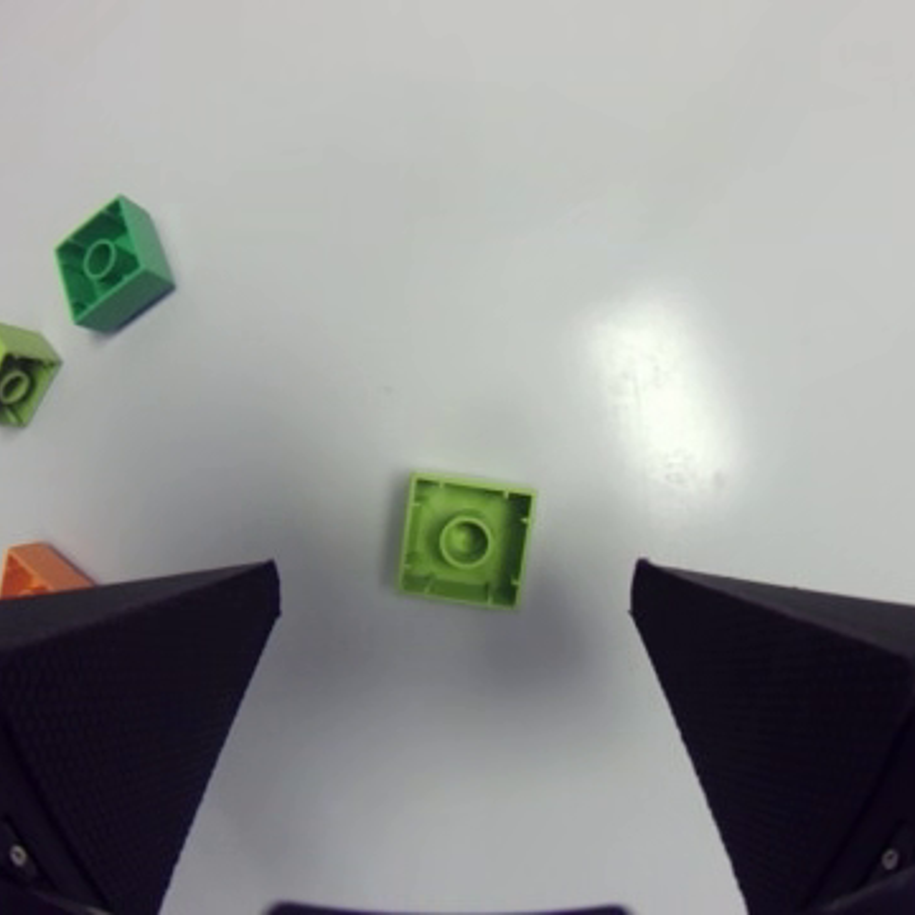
Would you mind estimating how wide the green brick at [466, 537] is?
3.3 cm

